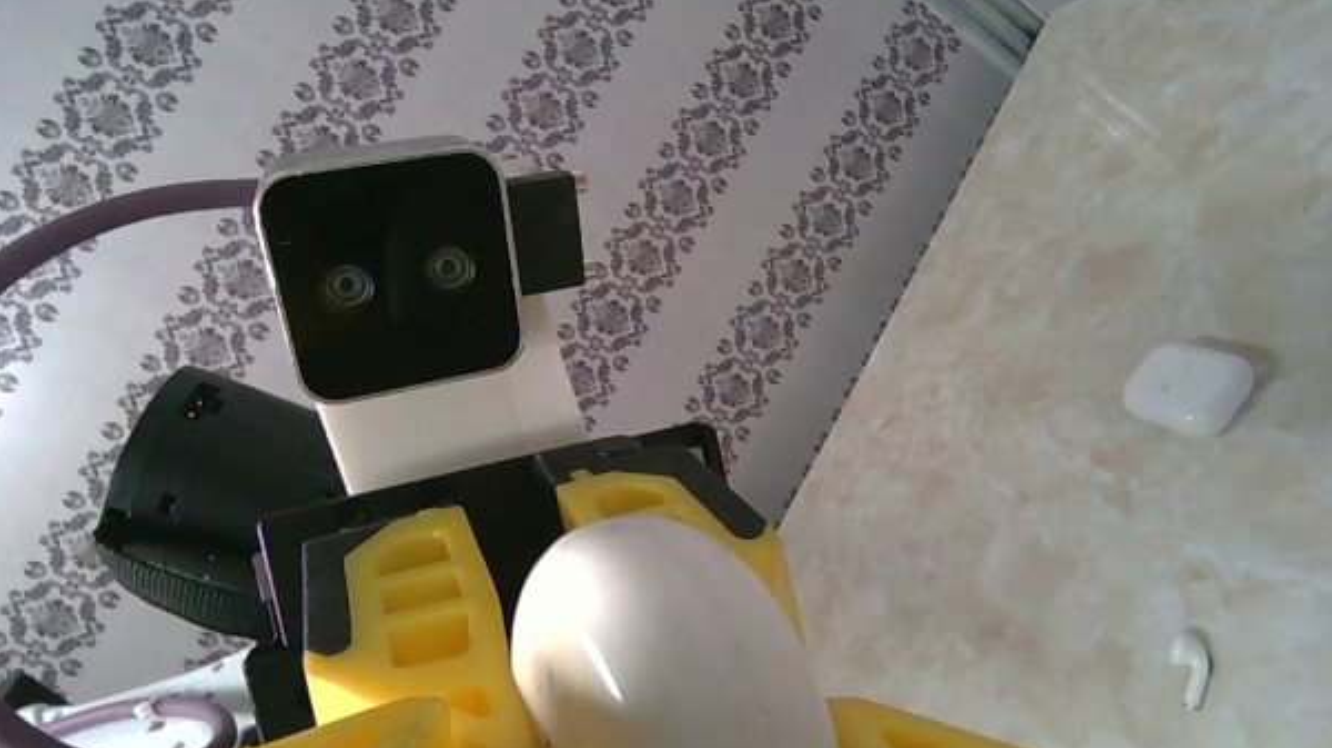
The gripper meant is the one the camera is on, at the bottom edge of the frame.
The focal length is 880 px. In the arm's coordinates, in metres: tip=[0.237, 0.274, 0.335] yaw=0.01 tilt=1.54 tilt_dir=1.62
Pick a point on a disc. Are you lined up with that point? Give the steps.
Disc: pixel (673, 735)
Spot straight below the gripper: (634, 741)
Gap right in the image ≈ 0.015 m
Gap up in the image ≈ -0.013 m
Image right, in the arm's axes = (cos(yaw), sin(yaw)) = (cos(0.01), sin(0.01)) = (1.000, 0.010)
Image up, in the arm's axes = (-sin(yaw), cos(yaw)) = (-0.010, 1.000)
Move = gap right × image right + gap up × image up = 0.015 × (1.000, 0.010) + (-0.013) × (-0.010, 1.000) = (0.015, -0.013) m
Target = tip + move = (0.237, 0.274) + (0.015, -0.013) = (0.252, 0.261) m
Length of the move = √(0.015² + (-0.013)²) = 0.01985 m
Lined up (within 0.02 m)? 0.01985 < 0.02, so yes
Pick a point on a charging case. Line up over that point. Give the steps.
Charging case: pixel (1188, 385)
Spot straight below the gripper: (634, 741)
Gap right in the image ≈ 0.055 m
Gap up in the image ≈ 0.317 m
Image right, in the arm's axes = (cos(yaw), sin(yaw)) = (cos(0.01), sin(0.01)) = (1.000, 0.010)
Image up, in the arm's axes = (-sin(yaw), cos(yaw)) = (-0.010, 1.000)
Move = gap right × image right + gap up × image up = 0.055 × (1.000, 0.010) + 0.317 × (-0.010, 1.000) = (0.052, 0.318) m
Target = tip + move = (0.237, 0.274) + (0.052, 0.318) = (0.289, 0.592) m
Length of the move = √(0.052² + 0.318²) = 0.322 m
Already lined up (within 0.02 m)? 0.322 ≥ 0.02, so no
